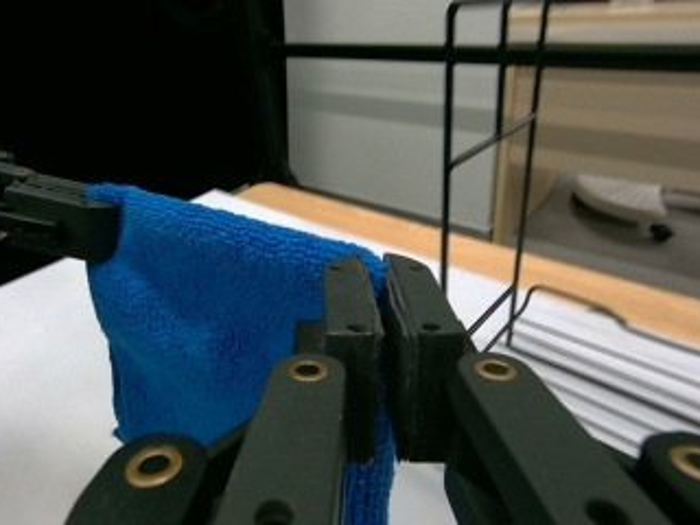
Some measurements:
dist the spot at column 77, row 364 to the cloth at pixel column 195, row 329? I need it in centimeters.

31.9

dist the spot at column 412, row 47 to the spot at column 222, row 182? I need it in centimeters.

90.5

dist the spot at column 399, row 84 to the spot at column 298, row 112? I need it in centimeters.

53.1

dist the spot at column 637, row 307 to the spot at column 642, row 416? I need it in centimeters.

16.0

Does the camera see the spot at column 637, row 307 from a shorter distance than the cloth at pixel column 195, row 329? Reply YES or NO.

NO.

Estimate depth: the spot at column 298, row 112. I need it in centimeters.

199.7

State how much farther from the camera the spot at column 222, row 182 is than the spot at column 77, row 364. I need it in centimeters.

137.7

